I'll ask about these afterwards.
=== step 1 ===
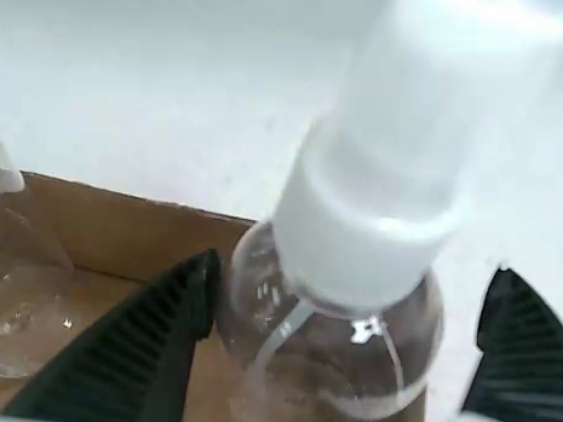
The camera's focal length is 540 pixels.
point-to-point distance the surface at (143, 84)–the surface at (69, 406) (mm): 228
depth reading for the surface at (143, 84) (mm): 285
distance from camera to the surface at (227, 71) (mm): 294
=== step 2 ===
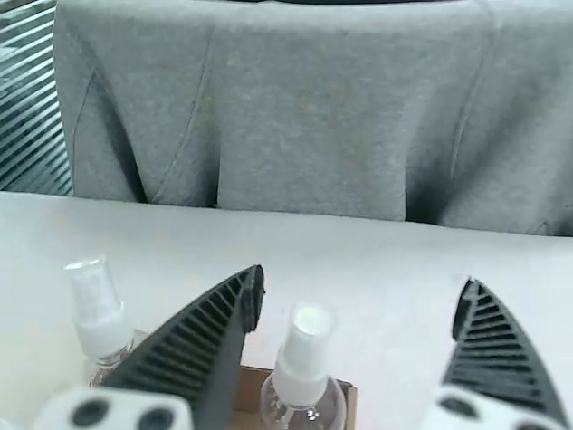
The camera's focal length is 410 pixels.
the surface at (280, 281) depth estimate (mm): 417
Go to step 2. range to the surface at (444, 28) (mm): 339
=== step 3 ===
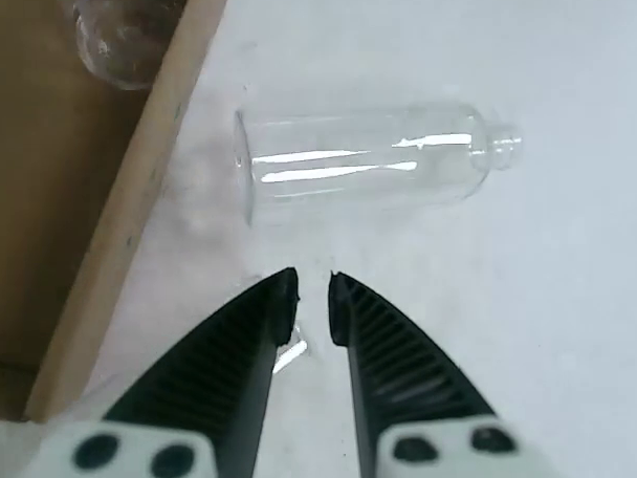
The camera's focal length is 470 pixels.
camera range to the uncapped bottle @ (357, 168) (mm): 220
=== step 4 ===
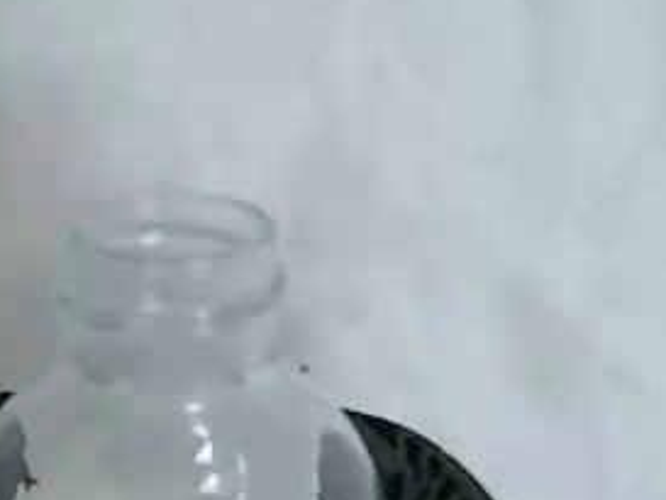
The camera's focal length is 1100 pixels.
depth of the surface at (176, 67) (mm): 139
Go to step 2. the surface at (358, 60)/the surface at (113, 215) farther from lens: surface at (113, 215)
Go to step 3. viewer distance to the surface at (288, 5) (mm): 227
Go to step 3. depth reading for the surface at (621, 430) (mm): 245
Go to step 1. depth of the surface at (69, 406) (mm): 83
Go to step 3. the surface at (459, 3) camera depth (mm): 261
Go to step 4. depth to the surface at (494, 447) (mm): 153
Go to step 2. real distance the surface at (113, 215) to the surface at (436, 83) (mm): 385
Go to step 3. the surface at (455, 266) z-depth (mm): 230
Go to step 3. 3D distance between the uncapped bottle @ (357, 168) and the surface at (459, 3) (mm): 121
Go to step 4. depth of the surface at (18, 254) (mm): 139
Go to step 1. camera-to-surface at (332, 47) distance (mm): 312
